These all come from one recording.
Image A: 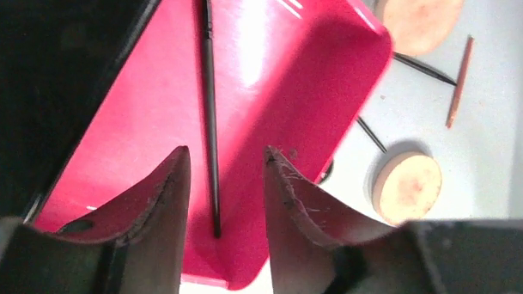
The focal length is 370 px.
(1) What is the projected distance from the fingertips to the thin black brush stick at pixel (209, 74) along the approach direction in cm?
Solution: Around 5.6 centimetres
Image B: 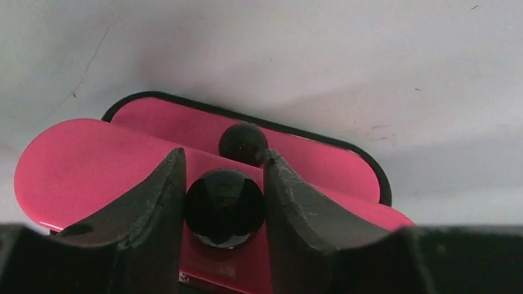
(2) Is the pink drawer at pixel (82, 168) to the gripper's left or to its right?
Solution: Left
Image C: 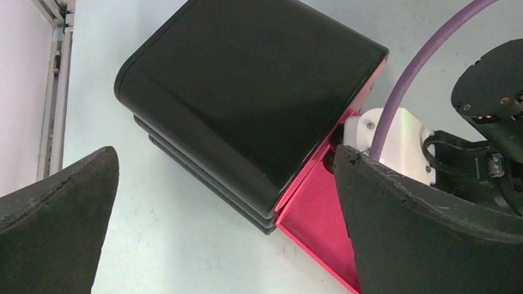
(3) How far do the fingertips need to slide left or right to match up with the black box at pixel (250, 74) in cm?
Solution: Right by 2.1 centimetres
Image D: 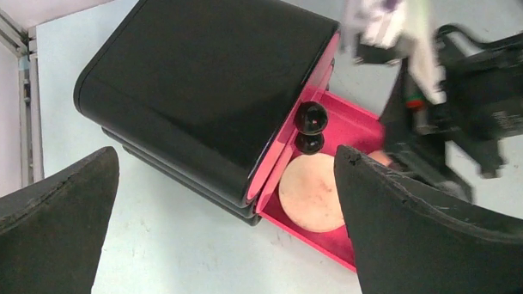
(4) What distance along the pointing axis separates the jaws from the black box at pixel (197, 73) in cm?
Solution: Around 15.9 centimetres
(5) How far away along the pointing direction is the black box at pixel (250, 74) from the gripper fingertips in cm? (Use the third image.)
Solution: Around 16.0 centimetres
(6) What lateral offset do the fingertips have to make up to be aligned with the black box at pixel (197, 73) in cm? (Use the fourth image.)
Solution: Left by 2.7 centimetres
